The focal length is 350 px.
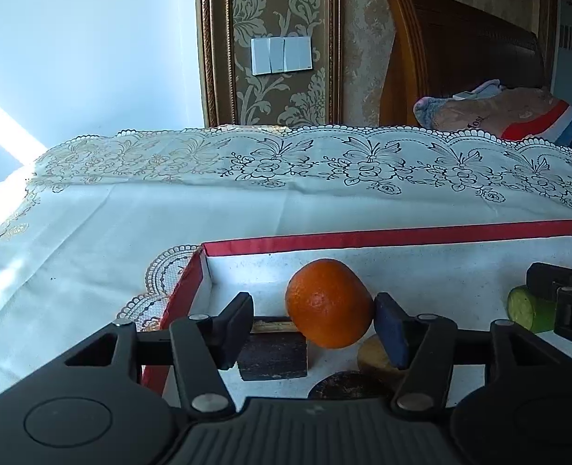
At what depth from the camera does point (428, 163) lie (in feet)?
1.360

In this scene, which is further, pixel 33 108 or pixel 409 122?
pixel 409 122

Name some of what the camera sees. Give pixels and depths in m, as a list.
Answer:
- tray (393,238): 0.231 m

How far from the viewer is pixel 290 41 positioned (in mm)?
778

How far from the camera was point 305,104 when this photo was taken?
89.6cm

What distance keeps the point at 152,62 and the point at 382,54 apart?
760 millimetres

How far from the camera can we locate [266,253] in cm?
22.9

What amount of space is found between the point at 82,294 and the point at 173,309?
10.8cm

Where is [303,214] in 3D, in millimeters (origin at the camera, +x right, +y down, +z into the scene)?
(16, -16, 315)

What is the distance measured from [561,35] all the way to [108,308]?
12.731 ft

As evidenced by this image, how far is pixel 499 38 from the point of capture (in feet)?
4.378

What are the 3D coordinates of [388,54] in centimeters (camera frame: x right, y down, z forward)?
(34.5, -61.4, 105.9)

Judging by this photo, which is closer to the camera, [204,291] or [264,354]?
[264,354]

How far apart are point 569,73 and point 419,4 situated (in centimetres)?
272.6

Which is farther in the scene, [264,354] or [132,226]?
[132,226]

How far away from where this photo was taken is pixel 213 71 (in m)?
0.701

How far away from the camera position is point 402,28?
36.40 inches

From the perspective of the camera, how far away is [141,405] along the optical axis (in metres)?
0.059
